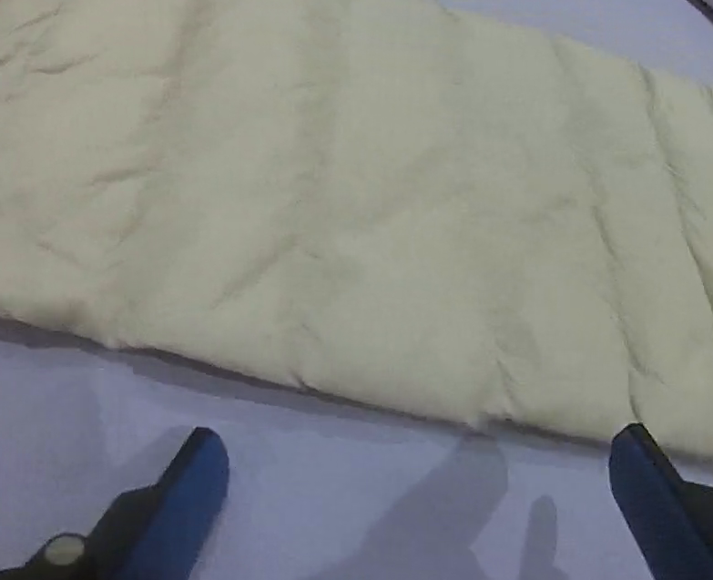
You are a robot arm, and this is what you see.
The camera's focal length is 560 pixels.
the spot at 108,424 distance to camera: 0.12 metres
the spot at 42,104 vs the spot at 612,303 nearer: The spot at 42,104
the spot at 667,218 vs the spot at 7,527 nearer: The spot at 7,527
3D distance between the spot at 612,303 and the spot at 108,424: 0.14 metres
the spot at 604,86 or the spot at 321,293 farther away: The spot at 604,86
